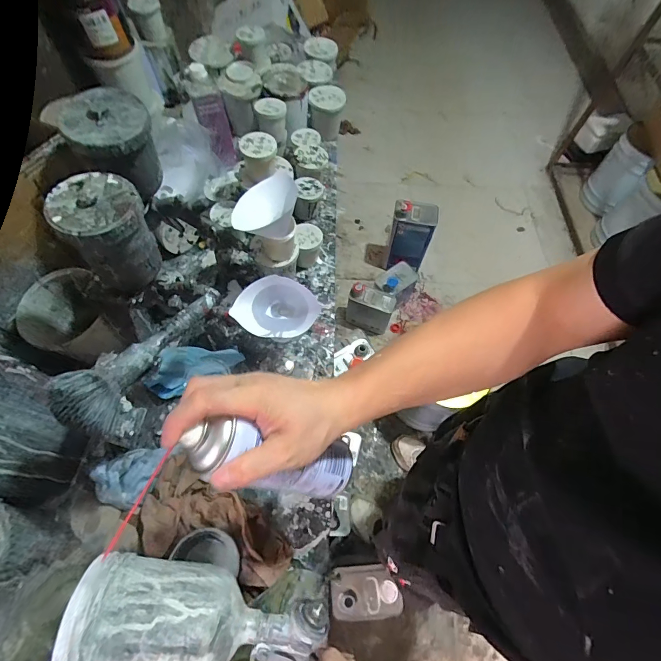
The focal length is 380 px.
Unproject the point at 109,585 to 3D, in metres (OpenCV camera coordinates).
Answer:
(-0.177, 0.203, 0.304)

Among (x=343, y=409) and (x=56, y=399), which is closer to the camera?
(x=343, y=409)

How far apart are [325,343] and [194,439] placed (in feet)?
1.55

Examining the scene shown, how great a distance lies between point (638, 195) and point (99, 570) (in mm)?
1726

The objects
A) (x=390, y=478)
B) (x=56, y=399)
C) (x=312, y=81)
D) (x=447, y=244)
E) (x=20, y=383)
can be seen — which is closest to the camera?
(x=56, y=399)

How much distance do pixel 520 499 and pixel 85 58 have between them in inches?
39.09

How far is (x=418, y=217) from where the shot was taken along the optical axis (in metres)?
1.32

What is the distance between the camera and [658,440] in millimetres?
206

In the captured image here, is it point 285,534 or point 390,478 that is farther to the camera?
point 390,478

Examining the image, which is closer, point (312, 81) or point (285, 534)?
point (285, 534)

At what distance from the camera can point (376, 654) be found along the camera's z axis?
107.2 centimetres

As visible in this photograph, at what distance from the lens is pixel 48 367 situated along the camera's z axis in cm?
62.7

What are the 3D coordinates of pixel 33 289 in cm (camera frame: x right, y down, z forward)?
(-46.4, -6.5, 59.5)

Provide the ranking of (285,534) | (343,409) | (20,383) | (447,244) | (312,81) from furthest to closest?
1. (447,244)
2. (312,81)
3. (285,534)
4. (20,383)
5. (343,409)

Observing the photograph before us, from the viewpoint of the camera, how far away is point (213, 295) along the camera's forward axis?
0.54 meters

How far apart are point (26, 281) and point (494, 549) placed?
2.334ft

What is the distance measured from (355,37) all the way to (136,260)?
190.2cm

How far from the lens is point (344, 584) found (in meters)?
0.90

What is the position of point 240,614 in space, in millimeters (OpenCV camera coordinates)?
(-78, 244, 326)

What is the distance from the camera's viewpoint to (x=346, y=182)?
67.65 inches

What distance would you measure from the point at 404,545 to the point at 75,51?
3.426 feet

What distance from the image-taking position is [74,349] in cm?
58.3

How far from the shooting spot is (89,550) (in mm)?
525
